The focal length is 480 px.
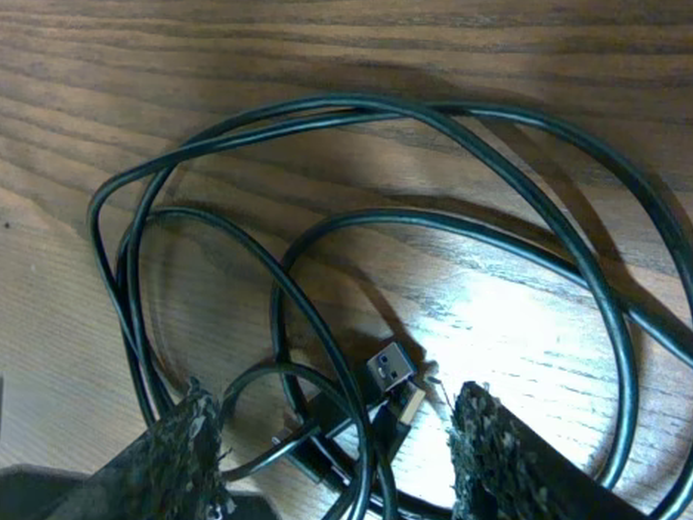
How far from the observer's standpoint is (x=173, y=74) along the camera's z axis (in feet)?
0.596

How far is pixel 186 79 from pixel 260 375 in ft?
0.394

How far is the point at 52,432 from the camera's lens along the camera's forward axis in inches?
11.10

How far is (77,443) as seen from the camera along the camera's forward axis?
0.272 metres

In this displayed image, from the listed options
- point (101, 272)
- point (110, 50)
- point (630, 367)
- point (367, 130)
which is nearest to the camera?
point (630, 367)

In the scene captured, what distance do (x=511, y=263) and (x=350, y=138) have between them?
6.4 cm

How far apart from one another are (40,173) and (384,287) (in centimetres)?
18.6

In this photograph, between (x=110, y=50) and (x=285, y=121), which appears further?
(x=110, y=50)

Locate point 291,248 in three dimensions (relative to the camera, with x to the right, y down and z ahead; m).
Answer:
(-0.020, -0.004, 0.173)

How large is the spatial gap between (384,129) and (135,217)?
11.5 centimetres

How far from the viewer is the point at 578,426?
0.478 feet

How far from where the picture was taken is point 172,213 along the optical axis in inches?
7.66

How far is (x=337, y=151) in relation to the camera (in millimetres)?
159

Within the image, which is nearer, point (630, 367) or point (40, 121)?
point (630, 367)

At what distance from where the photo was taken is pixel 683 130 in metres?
0.119

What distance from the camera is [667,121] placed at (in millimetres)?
120

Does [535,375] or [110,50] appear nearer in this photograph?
[535,375]

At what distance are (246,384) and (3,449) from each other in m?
0.237

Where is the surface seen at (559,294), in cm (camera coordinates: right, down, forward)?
(6.1, 1.0, 14.0)

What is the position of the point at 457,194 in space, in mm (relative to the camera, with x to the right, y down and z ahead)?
(33, -20, 145)

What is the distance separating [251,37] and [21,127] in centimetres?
14.6

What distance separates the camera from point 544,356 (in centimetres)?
14.5

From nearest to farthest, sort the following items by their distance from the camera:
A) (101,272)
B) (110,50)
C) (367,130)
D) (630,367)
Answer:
(630,367)
(367,130)
(110,50)
(101,272)
